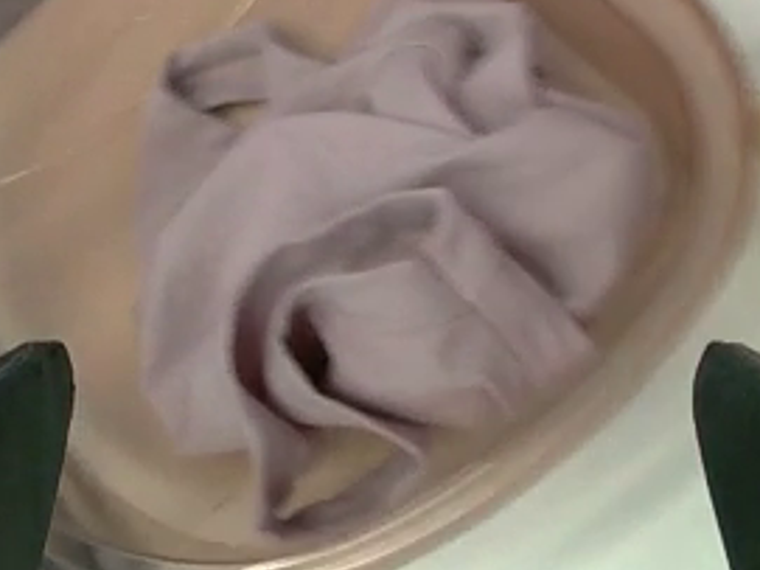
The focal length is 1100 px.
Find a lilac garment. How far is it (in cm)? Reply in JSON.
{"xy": [385, 256], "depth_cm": 41.4}
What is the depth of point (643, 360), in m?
0.364
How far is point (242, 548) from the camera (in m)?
0.411
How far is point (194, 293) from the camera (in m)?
0.482
